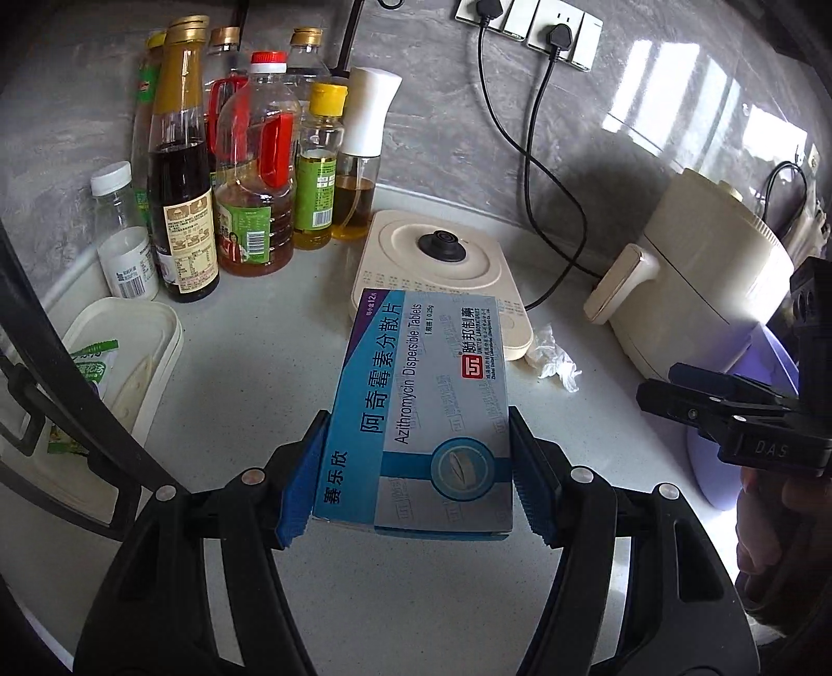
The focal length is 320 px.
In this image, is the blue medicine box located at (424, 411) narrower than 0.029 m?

nope

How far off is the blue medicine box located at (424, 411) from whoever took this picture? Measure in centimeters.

10.8 cm

